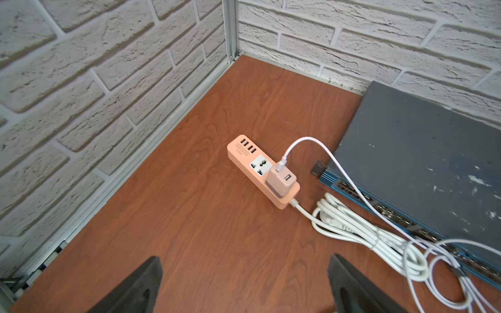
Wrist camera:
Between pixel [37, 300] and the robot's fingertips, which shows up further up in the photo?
The robot's fingertips
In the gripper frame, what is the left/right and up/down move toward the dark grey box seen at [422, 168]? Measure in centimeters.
Right: 31.9 cm, then down: 6.5 cm
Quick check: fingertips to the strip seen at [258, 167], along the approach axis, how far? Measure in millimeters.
Approx. 229 mm
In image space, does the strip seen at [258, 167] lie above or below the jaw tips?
Above
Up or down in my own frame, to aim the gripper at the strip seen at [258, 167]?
Down
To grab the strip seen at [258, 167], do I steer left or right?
Right
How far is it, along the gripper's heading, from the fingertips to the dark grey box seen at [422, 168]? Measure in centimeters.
Approx. 21.6 cm
